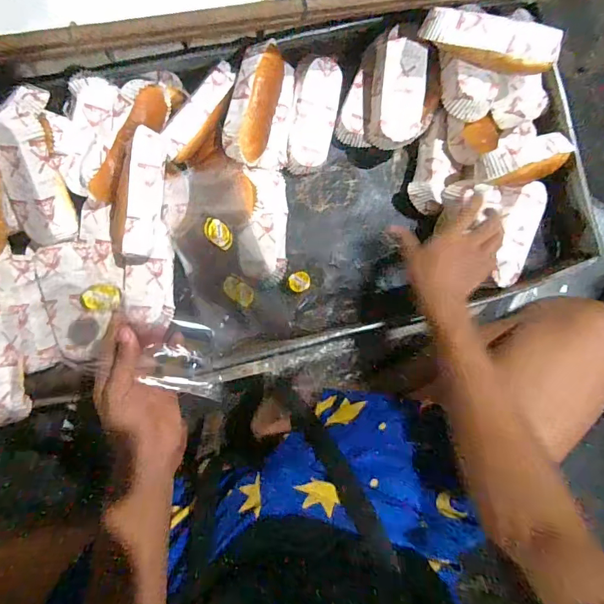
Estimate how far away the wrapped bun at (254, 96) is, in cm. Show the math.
Edge pixels: (272, 41), (237, 162)
Actual span ≈ 15.3 cm
Span in the image = √((272 - 237)² + (162 - 41)²) = 126 px
Focal length ≈ 430 px
Distance = focal length · actual span / span in the image = 430 · 15.3 / 126 = 52.2 cm
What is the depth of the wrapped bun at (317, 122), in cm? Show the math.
Edge pixels: (321, 56), (306, 174)
Actual span ≈ 15.6 cm
Span in the image = √((321 - 306)² + (174 - 56)²) = 119 px
Distance = focal length · actual span / span in the image = 430 · 15.6 / 119 = 56.4 cm
